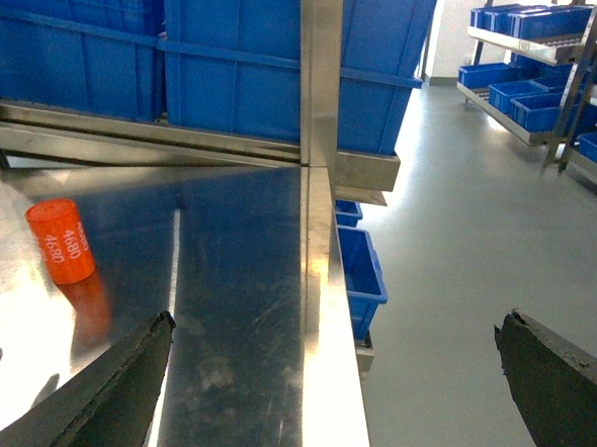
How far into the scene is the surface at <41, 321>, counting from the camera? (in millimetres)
392 millimetres
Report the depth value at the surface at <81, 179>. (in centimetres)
69.2 centimetres
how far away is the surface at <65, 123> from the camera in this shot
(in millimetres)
755 millimetres
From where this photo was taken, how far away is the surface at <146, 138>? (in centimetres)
76.7 centimetres
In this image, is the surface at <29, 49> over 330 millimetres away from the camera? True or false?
True
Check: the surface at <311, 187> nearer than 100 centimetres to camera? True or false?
True
